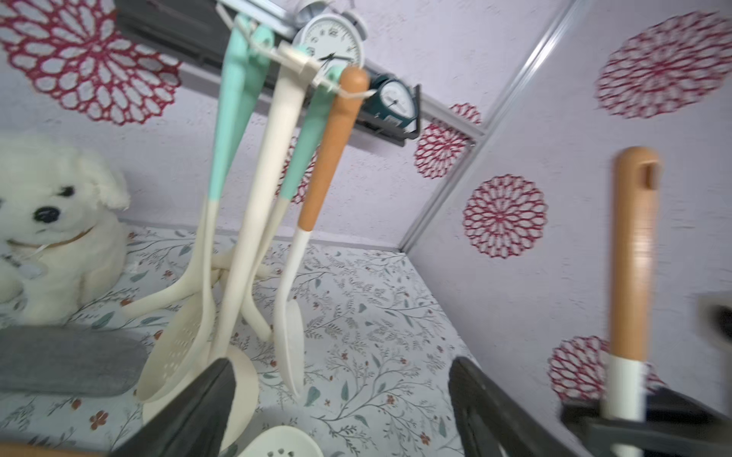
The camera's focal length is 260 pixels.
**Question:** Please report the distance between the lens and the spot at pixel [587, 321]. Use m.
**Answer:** Looks like 0.517 m.

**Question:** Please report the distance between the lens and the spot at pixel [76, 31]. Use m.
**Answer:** Looks like 0.353 m.

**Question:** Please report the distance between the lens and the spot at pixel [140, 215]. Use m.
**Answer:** Looks like 0.530 m.

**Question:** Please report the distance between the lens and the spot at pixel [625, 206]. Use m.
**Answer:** Looks like 0.151 m.

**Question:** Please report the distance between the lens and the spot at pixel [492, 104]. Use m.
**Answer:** Looks like 0.678 m.

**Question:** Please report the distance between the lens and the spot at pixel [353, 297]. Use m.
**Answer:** Looks like 0.598 m.

